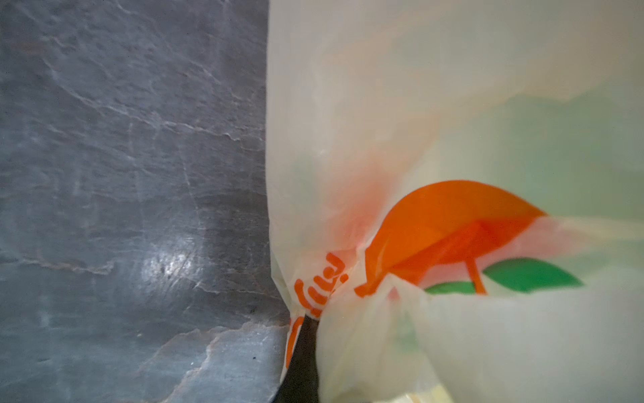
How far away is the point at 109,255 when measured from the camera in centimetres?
8.5

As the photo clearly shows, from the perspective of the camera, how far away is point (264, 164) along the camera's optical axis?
9.7 cm

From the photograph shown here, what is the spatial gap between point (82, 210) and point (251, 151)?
0.205 ft

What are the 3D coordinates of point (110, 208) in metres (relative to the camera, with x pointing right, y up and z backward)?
(-0.077, -0.005, -0.083)

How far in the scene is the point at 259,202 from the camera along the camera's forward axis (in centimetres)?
9.8

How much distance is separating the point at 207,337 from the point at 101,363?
0.038 m

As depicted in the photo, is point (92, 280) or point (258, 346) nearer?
point (92, 280)

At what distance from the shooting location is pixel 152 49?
0.263 ft

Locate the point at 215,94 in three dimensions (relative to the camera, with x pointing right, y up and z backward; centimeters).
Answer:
(-4.1, 3.6, -8.8)

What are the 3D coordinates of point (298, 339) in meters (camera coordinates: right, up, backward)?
(-0.007, -0.044, -0.074)

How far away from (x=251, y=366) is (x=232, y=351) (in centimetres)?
1.2

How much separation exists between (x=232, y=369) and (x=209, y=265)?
0.162ft

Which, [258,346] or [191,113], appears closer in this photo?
[191,113]

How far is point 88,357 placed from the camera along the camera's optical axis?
8.8 centimetres

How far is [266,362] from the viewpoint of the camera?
4.32 inches

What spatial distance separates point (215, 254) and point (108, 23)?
0.085 m

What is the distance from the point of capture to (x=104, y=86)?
0.255ft

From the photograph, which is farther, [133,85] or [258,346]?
[258,346]

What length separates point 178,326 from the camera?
9.6cm

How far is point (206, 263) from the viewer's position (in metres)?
0.095

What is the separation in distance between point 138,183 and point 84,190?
0.017 m
